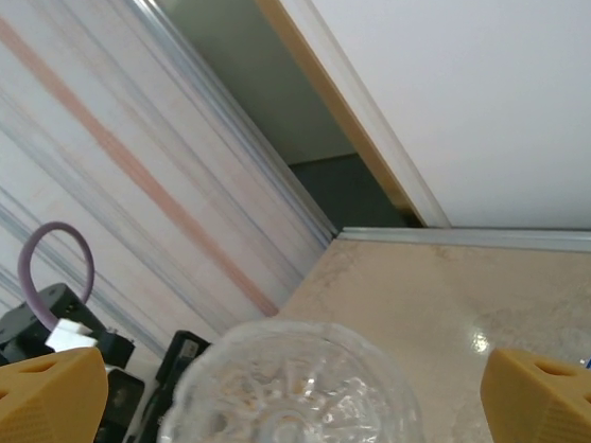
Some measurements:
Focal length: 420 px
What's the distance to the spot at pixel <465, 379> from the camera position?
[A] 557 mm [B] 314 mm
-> [A]
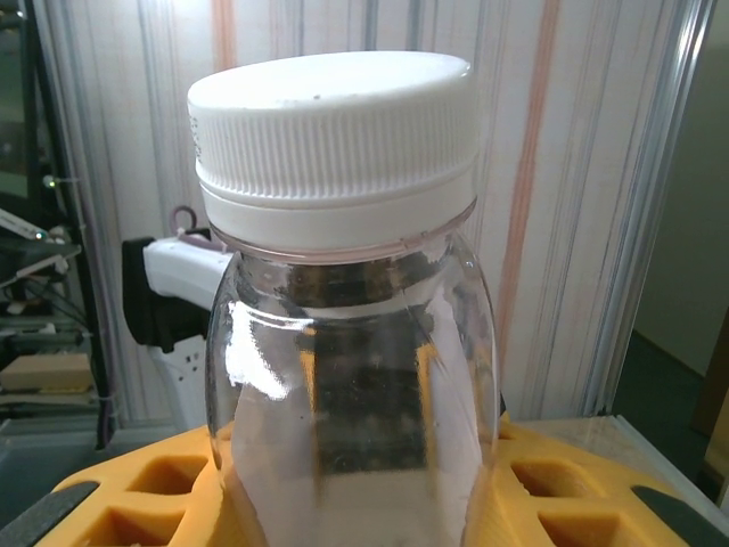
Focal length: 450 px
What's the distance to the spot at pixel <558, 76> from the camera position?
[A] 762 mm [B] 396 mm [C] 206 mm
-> [A]
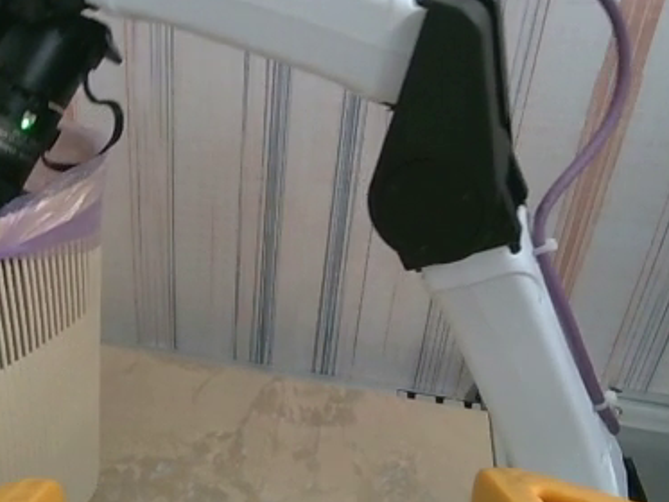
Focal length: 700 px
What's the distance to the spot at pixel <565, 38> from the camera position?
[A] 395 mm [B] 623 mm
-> [B]
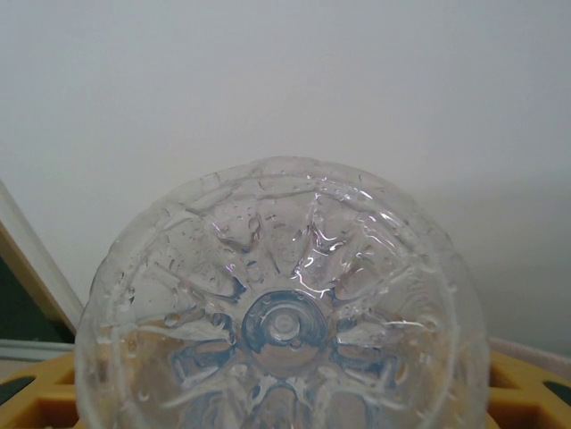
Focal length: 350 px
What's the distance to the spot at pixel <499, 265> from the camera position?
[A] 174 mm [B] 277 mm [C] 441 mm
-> [C]
